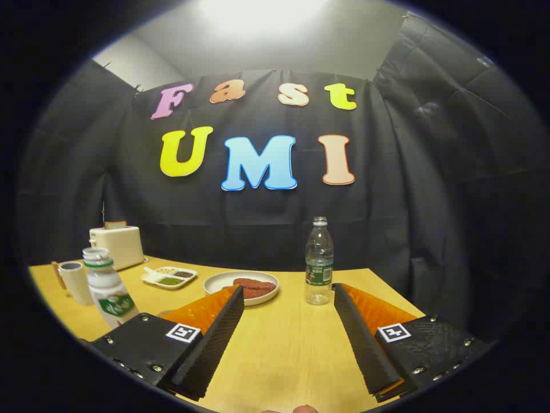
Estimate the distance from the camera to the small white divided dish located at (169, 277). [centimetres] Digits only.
44.5

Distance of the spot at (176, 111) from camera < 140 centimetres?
yes

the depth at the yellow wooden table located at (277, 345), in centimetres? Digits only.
21.5

